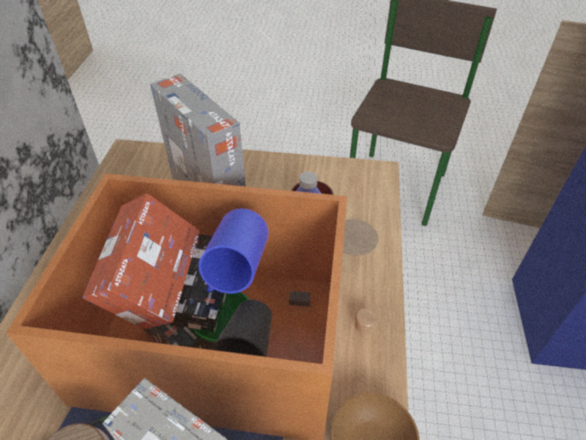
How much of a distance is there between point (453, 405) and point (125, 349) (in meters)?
1.399

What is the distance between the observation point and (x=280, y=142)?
2663 millimetres

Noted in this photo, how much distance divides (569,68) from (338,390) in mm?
1528

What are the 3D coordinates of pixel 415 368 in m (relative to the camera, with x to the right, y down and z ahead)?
(0.446, 0.539, 1.743)

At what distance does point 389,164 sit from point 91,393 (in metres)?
0.792

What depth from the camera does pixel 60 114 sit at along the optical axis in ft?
3.631

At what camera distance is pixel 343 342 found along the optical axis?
0.824 m

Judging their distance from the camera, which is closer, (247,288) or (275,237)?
(275,237)

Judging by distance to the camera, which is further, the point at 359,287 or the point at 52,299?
the point at 359,287

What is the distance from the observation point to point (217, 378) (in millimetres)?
598

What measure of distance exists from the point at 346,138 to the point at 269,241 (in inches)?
76.37

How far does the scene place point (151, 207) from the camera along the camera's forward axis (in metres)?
0.671

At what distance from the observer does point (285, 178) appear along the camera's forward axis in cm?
111.5

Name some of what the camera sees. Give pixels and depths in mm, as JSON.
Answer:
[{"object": "coaster", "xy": [359, 237], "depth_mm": 983}, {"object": "block", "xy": [299, 298], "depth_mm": 863}, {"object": "cup", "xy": [247, 328], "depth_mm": 642}, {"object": "box", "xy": [198, 134], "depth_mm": 770}]

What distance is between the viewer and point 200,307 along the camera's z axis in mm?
698

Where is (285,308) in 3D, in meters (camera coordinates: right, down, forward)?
(-0.014, 0.160, 0.867)

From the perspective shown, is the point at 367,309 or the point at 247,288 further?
the point at 247,288

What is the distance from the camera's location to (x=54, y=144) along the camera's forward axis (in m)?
1.095
